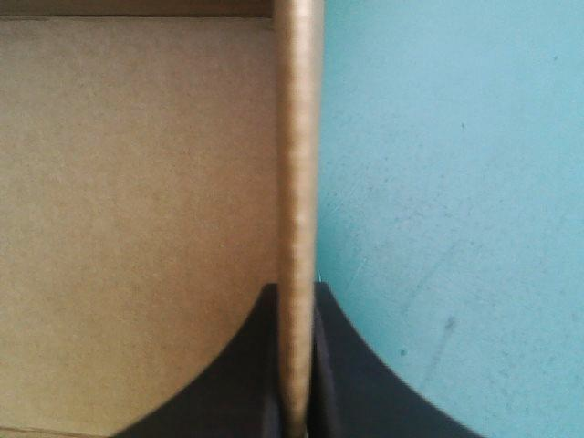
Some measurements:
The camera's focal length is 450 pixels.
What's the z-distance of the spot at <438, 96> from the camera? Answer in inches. Approx. 13.7 in.
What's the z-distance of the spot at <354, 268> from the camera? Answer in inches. Approx. 13.0 in.
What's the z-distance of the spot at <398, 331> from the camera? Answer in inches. Approx. 12.5 in.
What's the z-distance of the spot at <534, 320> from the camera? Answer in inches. Approx. 12.2 in.
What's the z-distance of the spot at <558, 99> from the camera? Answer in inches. Approx. 13.3 in.
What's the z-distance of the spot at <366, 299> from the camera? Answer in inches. Approx. 12.8 in.
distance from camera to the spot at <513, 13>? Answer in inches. Approx. 13.9 in.
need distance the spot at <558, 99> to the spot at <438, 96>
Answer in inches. Approx. 3.4 in.
